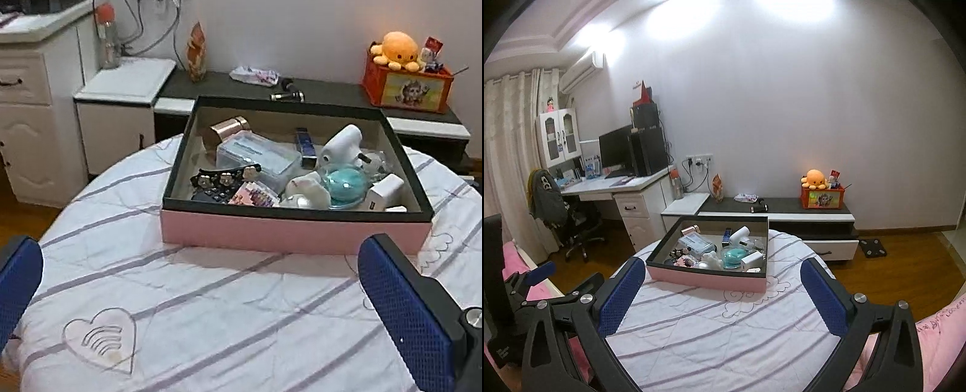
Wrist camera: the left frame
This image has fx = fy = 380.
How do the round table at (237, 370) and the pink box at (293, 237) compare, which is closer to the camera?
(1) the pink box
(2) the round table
2
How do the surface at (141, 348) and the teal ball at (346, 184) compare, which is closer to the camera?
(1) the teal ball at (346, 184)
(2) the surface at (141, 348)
2
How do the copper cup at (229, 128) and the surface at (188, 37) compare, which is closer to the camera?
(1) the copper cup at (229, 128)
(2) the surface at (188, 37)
1
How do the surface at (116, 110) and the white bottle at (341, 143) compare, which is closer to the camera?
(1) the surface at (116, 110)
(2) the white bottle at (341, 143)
2
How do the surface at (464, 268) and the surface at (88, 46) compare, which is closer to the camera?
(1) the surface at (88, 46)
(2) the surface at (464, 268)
2
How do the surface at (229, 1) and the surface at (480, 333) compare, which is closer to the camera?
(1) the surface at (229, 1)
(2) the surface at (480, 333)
2
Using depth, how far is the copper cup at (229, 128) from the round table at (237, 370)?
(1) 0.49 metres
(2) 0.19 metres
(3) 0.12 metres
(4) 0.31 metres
4
